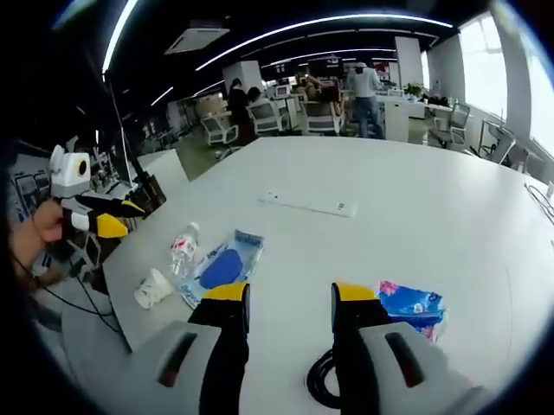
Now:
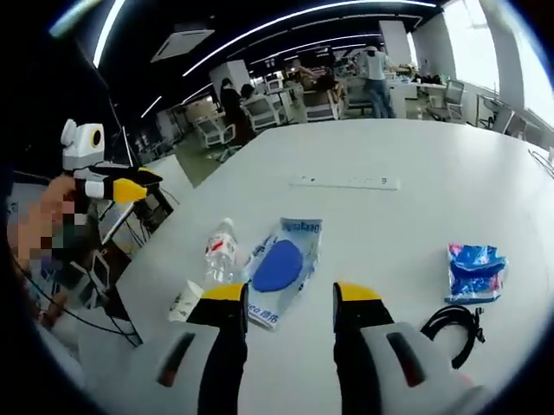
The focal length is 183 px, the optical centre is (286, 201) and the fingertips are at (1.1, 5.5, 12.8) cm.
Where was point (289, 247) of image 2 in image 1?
[234, 256]
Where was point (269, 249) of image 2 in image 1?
[219, 254]
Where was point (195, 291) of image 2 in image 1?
[155, 277]
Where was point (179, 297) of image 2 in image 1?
[144, 281]
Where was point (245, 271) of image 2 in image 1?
[197, 268]
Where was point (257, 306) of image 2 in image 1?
[196, 296]
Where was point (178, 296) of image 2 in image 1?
[143, 280]
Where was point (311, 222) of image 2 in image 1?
[255, 238]
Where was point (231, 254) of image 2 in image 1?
[190, 253]
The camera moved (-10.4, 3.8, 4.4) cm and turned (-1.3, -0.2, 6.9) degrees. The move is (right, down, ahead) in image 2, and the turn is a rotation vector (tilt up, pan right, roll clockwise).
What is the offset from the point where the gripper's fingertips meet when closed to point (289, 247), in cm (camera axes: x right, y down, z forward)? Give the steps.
Same point in image 1: (234, 256)
Lens distortion: too large to triangulate
Depth by eye: about 33.4 cm
Right of the camera: about 0.5 cm
Down from the camera: about 8.7 cm
From the fingertips = (right, down, depth) - fingertips = (0.5, 8.7, 33.4) - (1.1, 5.5, 12.8) = (-0.6, 3.2, 20.6) cm
Is that point where the fingertips would close? no
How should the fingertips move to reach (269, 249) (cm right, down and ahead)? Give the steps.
Same point in image 1: (219, 254)
Lens distortion: too large to triangulate
Depth by eye: about 34.9 cm
Right of the camera: about -3.4 cm
Down from the camera: about 9.5 cm
From the fingertips = (right, down, depth) - fingertips = (-3.4, 9.5, 34.9) - (1.1, 5.5, 12.8) = (-4.5, 4.0, 22.1) cm
Is that point where the fingertips would close? no
